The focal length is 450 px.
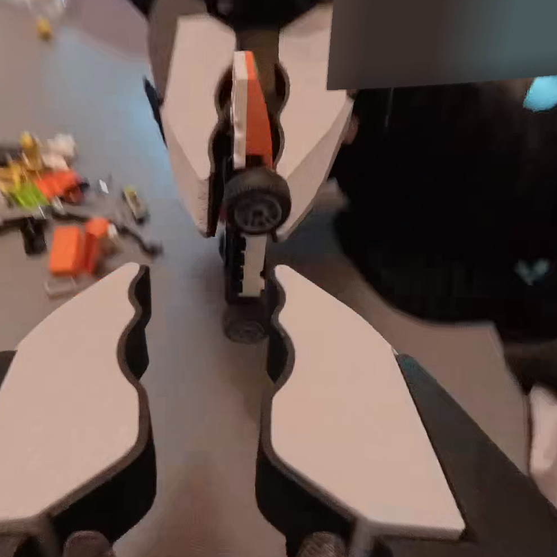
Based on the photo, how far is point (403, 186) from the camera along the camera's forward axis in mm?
351

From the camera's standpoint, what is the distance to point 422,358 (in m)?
0.318

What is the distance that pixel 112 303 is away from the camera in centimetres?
10.1

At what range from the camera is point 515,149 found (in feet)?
1.148

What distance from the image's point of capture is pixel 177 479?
0.620 feet

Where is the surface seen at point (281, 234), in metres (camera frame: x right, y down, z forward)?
(-0.001, -0.015, 0.168)

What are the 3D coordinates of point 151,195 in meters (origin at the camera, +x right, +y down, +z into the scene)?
(-0.092, -0.057, 0.314)

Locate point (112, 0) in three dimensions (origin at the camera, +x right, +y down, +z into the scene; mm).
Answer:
(-204, -332, 542)

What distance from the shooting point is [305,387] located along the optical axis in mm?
85

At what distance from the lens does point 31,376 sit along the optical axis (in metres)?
0.078

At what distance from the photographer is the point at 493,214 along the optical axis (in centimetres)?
36.9

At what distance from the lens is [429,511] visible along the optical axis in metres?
0.066
